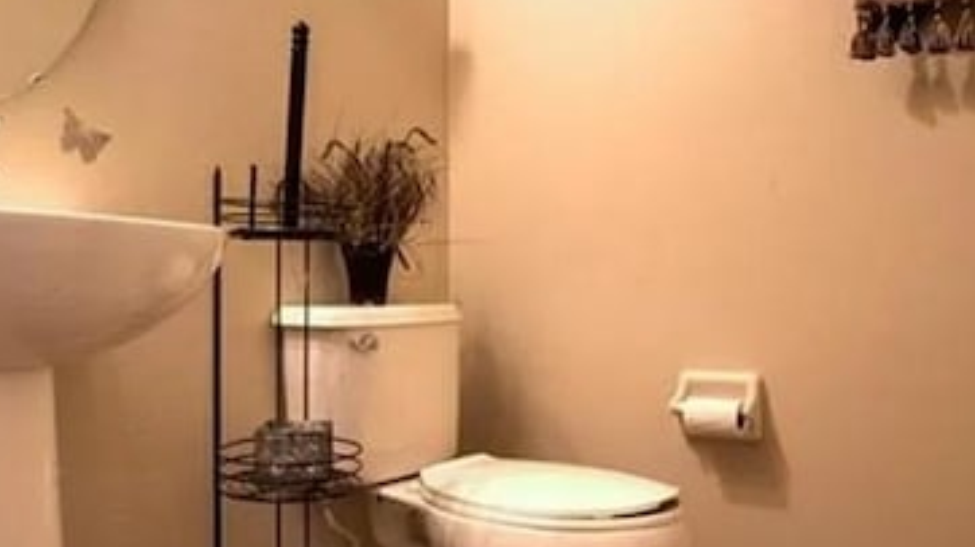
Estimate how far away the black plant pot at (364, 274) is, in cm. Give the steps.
Opposite edges: (368, 243), (368, 305)
Real size ≈ 11.7 cm
Apparent size = 305 - 243 = 62 px
Focal length ≈ 970 px
Depth = focal length × real size / apparent size = 970 × 11.7 / 62 = 183.0 cm
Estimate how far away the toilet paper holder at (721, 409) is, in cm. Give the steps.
Opposite edges: (669, 403), (763, 403)
Real size ≈ 17.7 cm
Apparent size = 763 - 669 = 94 px
Depth = focal length × real size / apparent size = 970 × 17.7 / 94 = 182.6 cm
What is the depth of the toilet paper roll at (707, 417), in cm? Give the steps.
Opposite edges: (674, 415), (751, 417)
Real size ≈ 14.3 cm
Apparent size = √((751 - 674)² + (417 - 415)²) = 77 px
Depth = focal length × real size / apparent size = 970 × 14.3 / 77 = 180.1 cm
